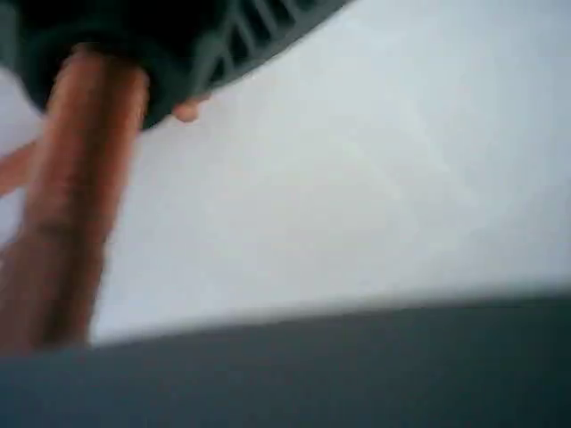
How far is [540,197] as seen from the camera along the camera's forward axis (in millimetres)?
282

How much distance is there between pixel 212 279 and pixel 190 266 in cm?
1.8

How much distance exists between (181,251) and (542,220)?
0.791ft

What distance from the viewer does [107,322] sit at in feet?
0.761

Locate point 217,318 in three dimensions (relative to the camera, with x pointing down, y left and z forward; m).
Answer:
(0.060, 0.045, 0.233)

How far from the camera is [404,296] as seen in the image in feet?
0.793

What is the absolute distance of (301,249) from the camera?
261 mm

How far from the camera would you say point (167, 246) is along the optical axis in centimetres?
26.3

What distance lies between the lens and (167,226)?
273mm

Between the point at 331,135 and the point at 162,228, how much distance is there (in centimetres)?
14.8

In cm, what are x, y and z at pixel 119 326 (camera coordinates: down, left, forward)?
(6.4, 10.0, 23.0)

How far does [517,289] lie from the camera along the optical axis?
0.798 ft

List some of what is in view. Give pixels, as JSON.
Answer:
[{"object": "copper shaft", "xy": [71, 196]}]

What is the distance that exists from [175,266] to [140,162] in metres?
0.100

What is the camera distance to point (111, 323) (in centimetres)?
23.1
